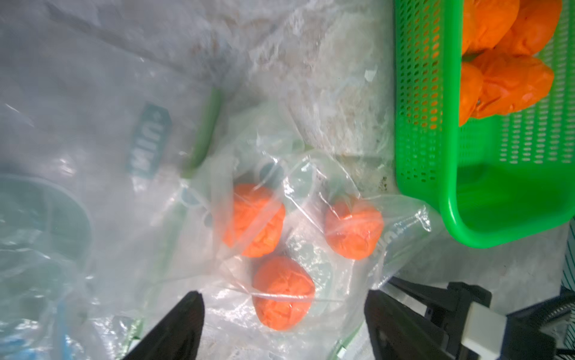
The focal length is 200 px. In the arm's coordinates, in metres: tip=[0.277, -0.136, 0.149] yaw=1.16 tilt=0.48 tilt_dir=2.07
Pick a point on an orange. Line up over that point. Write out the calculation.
Orange: at (280, 278)
Spot straight below the gripper: (250, 227)
Error right in the image ≈ 0.029 m
Error up in the image ≈ -0.053 m
Image right, in the arm's axes = (cos(yaw), sin(yaw)) = (cos(1.16), sin(1.16)) = (0.399, 0.917)
Image up, in the arm's axes = (-sin(yaw), cos(yaw)) = (-0.917, 0.399)
Move = error right × image right + error up × image up = 0.029 × (0.399, 0.917) + (-0.053) × (-0.917, 0.399) = (0.060, 0.005) m
Goal = tip + move = (0.277, -0.136) + (0.060, 0.005) = (0.337, -0.131) m
Length of the move = √(0.060² + 0.005²) = 0.060 m
Lined up before the move (within 0.02 m)? 0.060 ≥ 0.02, so no
